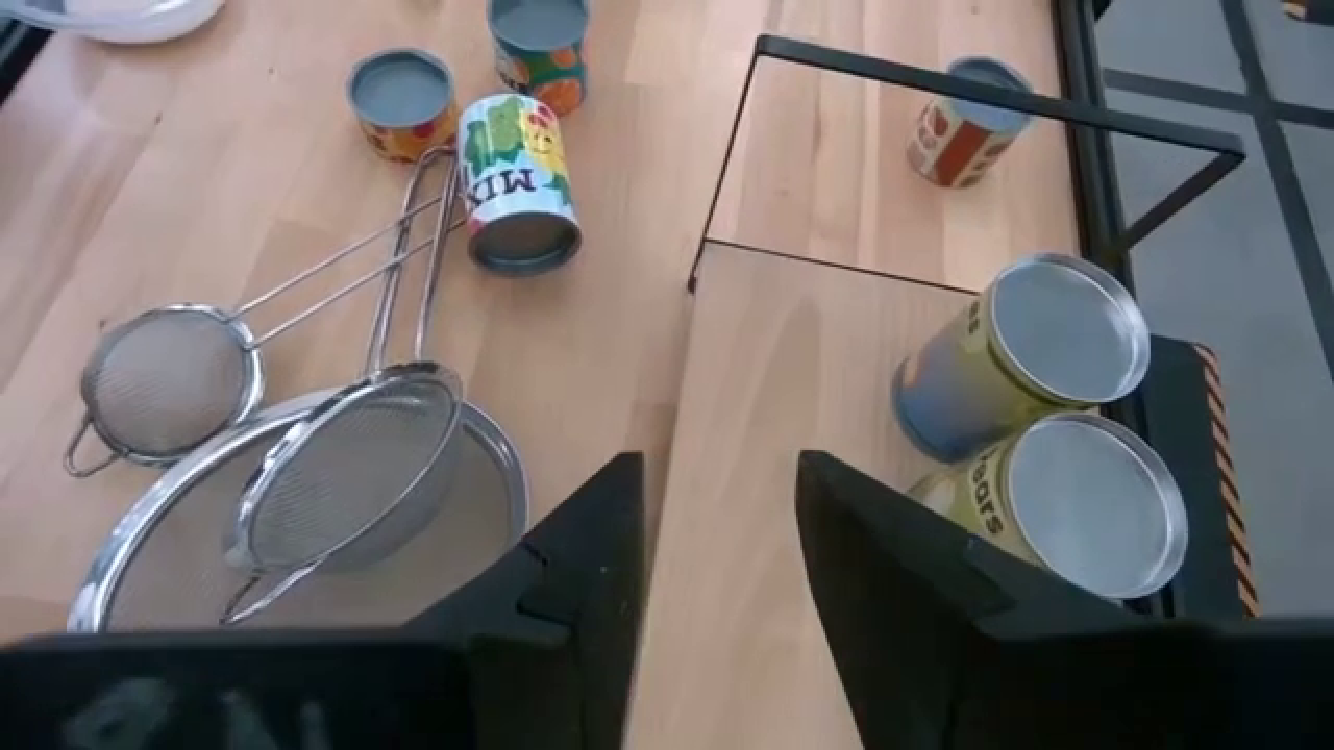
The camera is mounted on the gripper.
Q1. Before the grasp: does the green-red-white labelled can near 511,148 fit within a 0.027 meters grip aperture? (Y/N)
A1. N.

Q2. I'd like the real length of the green-red-white labelled can near 511,148, please. Tell me briefly.
A2. That's around 0.103 meters.

